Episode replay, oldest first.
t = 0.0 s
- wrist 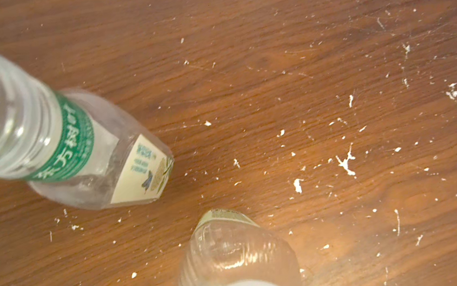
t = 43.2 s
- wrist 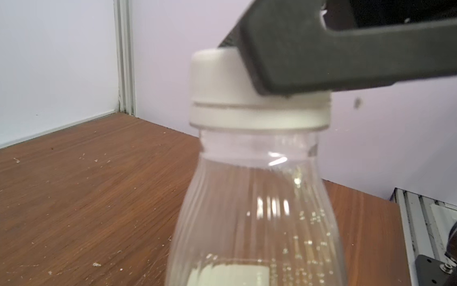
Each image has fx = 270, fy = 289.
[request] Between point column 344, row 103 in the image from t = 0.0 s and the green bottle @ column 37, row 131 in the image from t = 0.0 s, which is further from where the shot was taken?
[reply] point column 344, row 103 in the image from t = 0.0 s
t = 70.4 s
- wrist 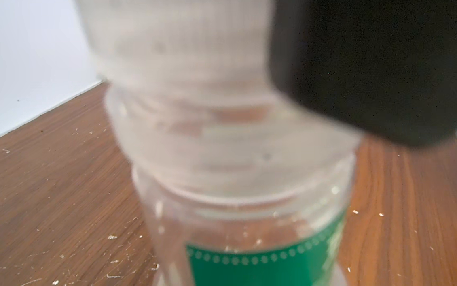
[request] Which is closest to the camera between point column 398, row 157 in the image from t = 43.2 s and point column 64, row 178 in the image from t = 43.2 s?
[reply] point column 64, row 178 in the image from t = 43.2 s
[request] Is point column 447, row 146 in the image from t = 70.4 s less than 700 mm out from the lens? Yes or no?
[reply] yes
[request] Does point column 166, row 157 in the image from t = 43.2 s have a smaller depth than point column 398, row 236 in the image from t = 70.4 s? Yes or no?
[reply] no
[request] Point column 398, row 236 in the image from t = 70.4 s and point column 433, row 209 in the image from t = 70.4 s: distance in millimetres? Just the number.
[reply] 57
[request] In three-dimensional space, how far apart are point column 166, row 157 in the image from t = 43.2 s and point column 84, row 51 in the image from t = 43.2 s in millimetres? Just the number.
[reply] 313
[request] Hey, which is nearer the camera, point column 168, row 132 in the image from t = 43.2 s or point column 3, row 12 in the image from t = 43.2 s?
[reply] point column 3, row 12 in the image from t = 43.2 s
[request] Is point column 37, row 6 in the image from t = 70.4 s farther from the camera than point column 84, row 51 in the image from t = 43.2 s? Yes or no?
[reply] no
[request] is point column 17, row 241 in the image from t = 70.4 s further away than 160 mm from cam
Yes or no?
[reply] yes
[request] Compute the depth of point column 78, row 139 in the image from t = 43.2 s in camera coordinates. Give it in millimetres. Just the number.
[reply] 586
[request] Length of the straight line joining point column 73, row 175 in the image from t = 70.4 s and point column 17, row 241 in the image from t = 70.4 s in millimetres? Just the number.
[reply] 106
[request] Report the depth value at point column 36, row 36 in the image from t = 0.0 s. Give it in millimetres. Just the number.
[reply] 300
